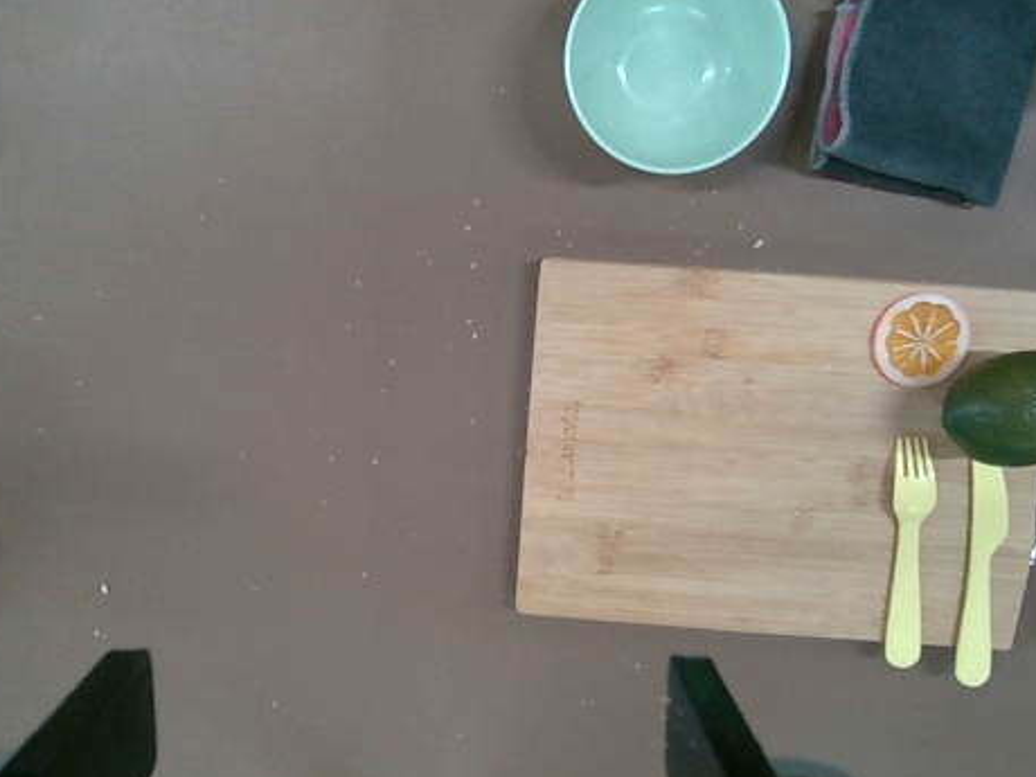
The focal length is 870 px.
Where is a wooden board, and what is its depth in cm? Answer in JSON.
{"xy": [712, 424], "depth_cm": 54.5}
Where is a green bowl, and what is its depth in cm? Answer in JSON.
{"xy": [679, 41], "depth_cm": 49.4}
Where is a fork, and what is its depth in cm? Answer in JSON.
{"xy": [913, 485], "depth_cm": 53.4}
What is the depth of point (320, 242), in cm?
55.0
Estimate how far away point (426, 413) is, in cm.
57.0
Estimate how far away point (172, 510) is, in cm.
59.9
